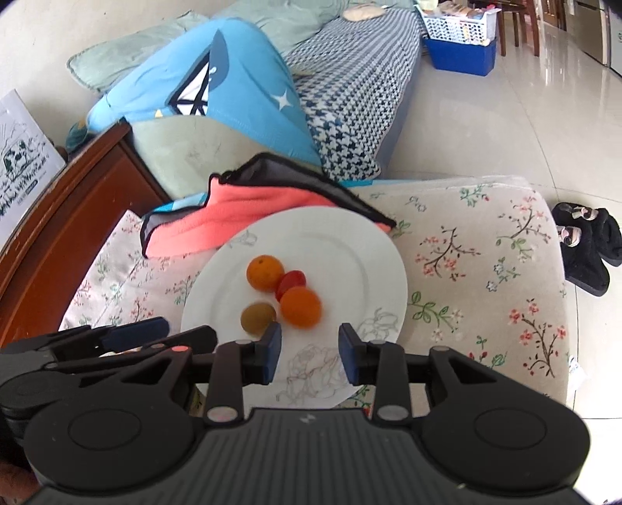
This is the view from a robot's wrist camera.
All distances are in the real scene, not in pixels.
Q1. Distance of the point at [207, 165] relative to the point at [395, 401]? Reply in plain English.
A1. Best guess: 423 millimeters.

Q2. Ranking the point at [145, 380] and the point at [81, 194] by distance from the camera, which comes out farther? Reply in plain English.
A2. I think the point at [81, 194].

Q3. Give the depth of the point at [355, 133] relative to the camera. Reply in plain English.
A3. Estimated at 428 millimeters.

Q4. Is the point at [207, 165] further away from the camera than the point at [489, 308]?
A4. yes

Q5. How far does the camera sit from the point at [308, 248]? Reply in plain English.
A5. It's about 269 millimeters away.

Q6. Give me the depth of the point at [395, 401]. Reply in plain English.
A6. Approximately 62 millimeters.

